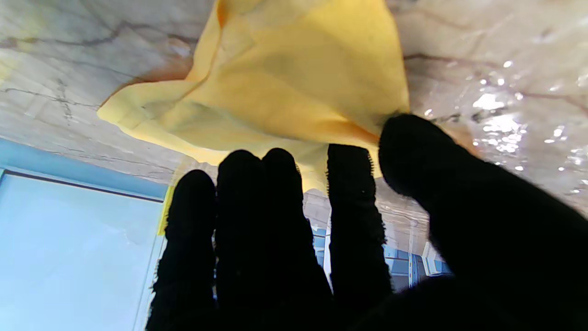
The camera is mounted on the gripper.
[request] Give the 3D distance separating point x=39, y=305 and point x=522, y=88.
Options: 220 millimeters | 398 millimeters
[reply] 398 millimeters
[request] Give the 3D distance separating point x=421, y=174 and point x=5, y=148.
Options: 1010 millimeters | 384 millimeters | 236 millimeters | 622 millimeters
[reply] 384 millimeters
[request] Give the 3D distance separating point x=274, y=19 and point x=477, y=51.
Options: 52 millimeters | 95 millimeters | 174 millimeters
[reply] 52 millimeters
[request] What is the depth value of point x=522, y=88?
Options: 238 millimeters | 130 millimeters | 39 millimeters | 71 millimeters
[reply] 71 millimeters
[request] Need depth of point x=274, y=19 from the camera.
Options: 16 millimeters | 8 millimeters | 32 millimeters | 64 millimeters
[reply] 64 millimeters
[request] Which sits in front relative to the camera, point x=8, y=297 or point x=477, y=51?
Options: point x=477, y=51 | point x=8, y=297
[reply] point x=477, y=51
[request] Give me the depth of point x=421, y=174.
Options: 47 millimeters | 69 millimeters | 100 millimeters
[reply] 69 millimeters
